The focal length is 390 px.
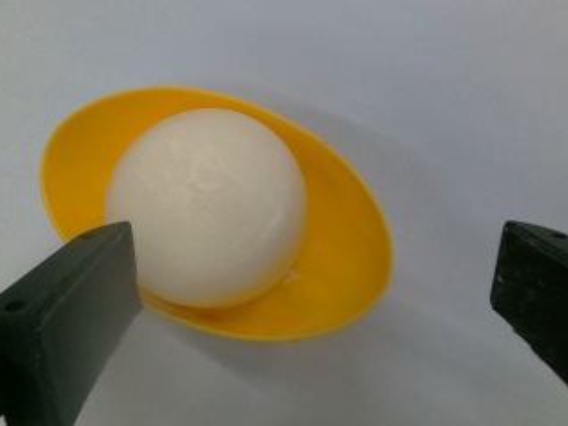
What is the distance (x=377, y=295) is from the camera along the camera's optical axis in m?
0.115

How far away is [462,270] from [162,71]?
0.600 ft

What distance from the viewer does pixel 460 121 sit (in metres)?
0.186

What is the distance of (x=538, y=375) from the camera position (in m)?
0.153

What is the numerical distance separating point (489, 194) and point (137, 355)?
0.174 meters

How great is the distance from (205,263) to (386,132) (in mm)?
117

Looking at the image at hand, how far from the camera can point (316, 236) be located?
0.146m

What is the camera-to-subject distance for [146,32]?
0.220 metres

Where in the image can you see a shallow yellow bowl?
(347, 258)

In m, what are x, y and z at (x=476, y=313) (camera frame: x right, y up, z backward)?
(0.080, -0.042, -0.161)

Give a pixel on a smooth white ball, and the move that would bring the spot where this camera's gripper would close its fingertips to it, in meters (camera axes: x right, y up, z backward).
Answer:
(208, 205), offset (-0.030, 0.009, -0.005)

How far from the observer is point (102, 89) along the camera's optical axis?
8.38 inches

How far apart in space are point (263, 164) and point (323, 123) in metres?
0.083

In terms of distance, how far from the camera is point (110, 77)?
8.45 inches

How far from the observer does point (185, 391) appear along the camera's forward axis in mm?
165

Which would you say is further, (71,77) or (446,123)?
(71,77)

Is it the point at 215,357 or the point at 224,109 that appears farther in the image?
the point at 215,357

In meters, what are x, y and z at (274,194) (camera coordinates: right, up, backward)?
(-0.003, 0.006, -0.118)
